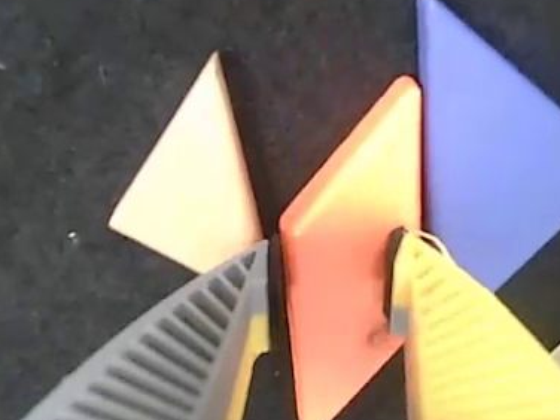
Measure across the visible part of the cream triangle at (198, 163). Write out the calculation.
Physical size ~ 2.0 cm
Endpoints: (158, 138), (255, 199)
Apparent size = sqrt((255 - 158)**2 + (199 - 138)**2) = 115 px
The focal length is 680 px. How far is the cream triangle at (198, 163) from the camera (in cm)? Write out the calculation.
Distance from the camera = focal length * physical size / apparent size = 680 * 2.0 / 115 = 11.8 cm
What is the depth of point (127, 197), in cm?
12.0
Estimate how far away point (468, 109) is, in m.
0.110
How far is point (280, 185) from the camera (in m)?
0.122
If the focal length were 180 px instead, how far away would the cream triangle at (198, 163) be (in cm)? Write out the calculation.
Distance from the camera = focal length * physical size / apparent size = 180 * 2.0 / 115 = 3.1 cm
